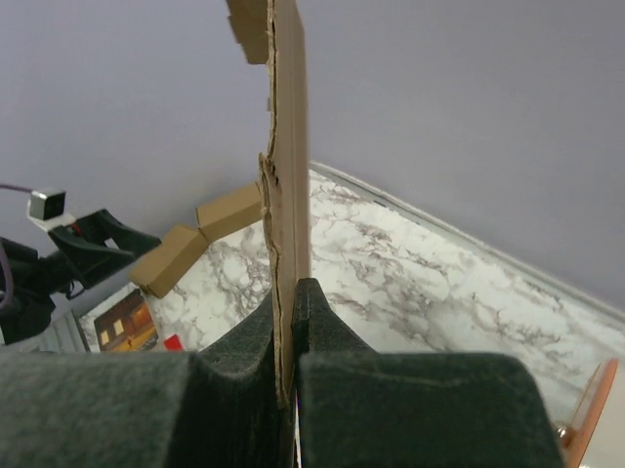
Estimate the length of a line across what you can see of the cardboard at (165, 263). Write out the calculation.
Physical span ~ 18.5 cm
Opposite edges: (142, 288), (198, 231)
Span in the image = sqrt((198 - 142)**2 + (288 - 231)**2) = 80 px
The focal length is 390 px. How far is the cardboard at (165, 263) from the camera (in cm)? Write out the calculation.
Depth = focal length * physical span / span in the image = 390 * 18.5 / 80 = 90.2 cm
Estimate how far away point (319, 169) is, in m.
1.09
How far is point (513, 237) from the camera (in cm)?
70.3
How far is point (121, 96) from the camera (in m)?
0.81
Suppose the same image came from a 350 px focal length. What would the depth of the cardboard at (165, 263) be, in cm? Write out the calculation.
Depth = focal length * physical span / span in the image = 350 * 18.5 / 80 = 80.9 cm
